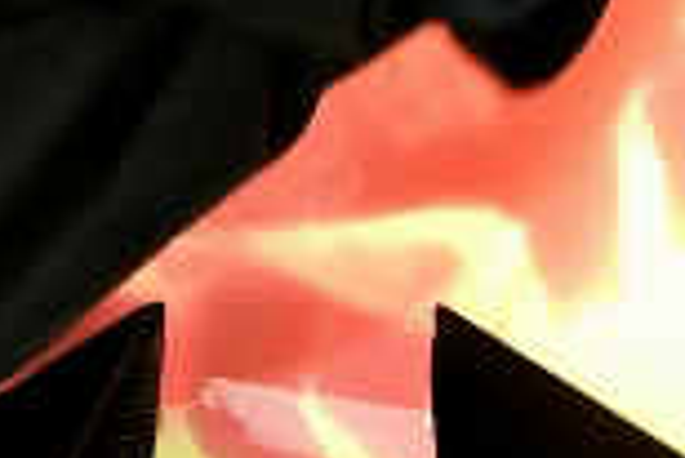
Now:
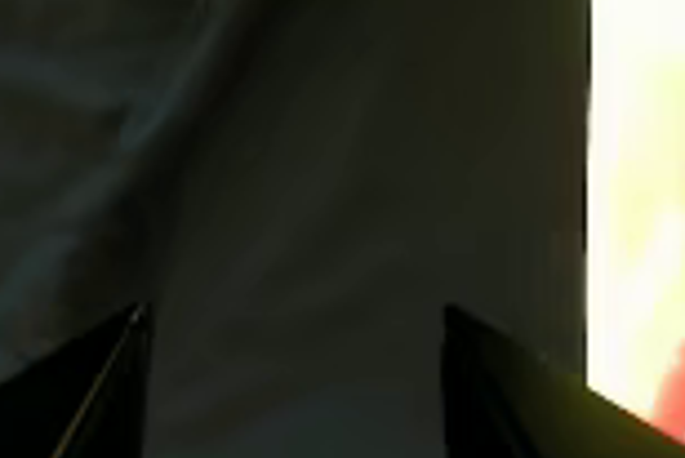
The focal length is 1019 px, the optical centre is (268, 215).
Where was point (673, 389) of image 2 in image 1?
out of view
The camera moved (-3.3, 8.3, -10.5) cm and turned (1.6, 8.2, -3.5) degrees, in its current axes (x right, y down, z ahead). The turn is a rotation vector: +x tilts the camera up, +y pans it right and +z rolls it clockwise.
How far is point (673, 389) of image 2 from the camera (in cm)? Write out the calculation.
Match in image 1: out of view, so can't triangulate
Estimated depth ≈ 36.4 cm
